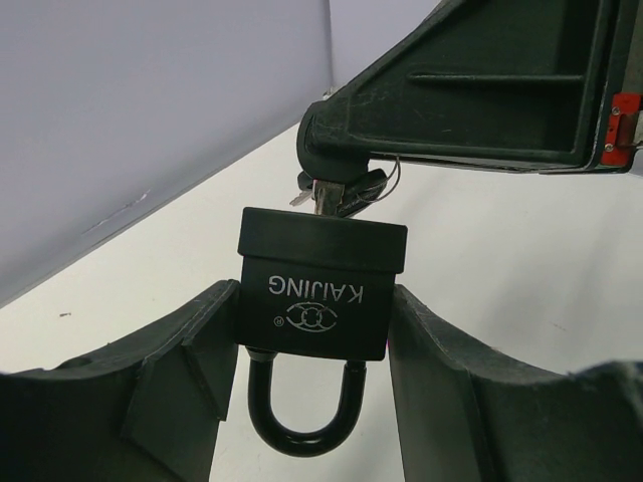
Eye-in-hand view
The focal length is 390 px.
Please report the distance between the lens and point 324,371.
a. 0.100 m
b. 0.226 m
c. 0.150 m
d. 0.338 m
Answer: d
Measure the straight-line distance from point 131,254 to point 324,371.
a. 0.274 m
b. 0.156 m
c. 0.481 m
Answer: a
I'd like to know which is nearer the camera: point 226,454 or point 50,277.
a. point 226,454
b. point 50,277
Answer: a
How far does point 208,171 lie from the point of view of this shot?
a. 1.703 m
b. 0.585 m
c. 0.998 m
d. 0.343 m
Answer: b
Find the distance between point 89,213 and the camera.
a. 0.522 m
b. 0.264 m
c. 0.134 m
Answer: a
